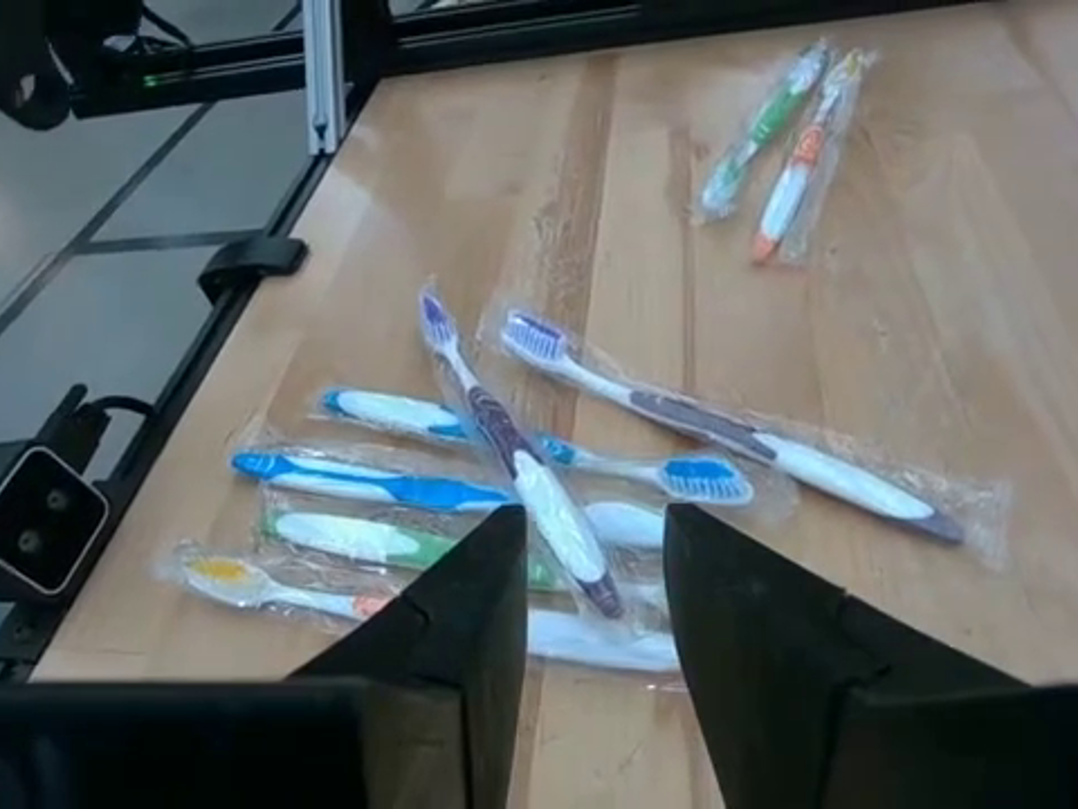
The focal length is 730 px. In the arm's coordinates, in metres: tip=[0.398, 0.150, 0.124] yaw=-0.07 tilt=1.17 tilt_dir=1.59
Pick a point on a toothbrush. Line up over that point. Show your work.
Toothbrush: pixel (535, 340)
Going straight down, the gripper lands at: (663, 800)
Error right in the image ≈ -0.027 m
Error up in the image ≈ 0.175 m
Image right, in the arm's axes = (cos(yaw), sin(yaw)) = (cos(-0.07), sin(-0.07)) = (0.998, -0.070)
Image up, in the arm's axes = (-sin(yaw), cos(yaw)) = (0.070, 0.998)
Move = error right × image right + error up × image up = -0.027 × (0.998, -0.070) + 0.175 × (0.070, 0.998) = (-0.015, 0.177) m
Target = tip + move = (0.398, 0.150) + (-0.015, 0.177) = (0.383, 0.327) m
Length of the move = √((-0.015)² + 0.177²) = 0.178 m
Lined up already (within 0.02 m)? 0.178 ≥ 0.02, so no
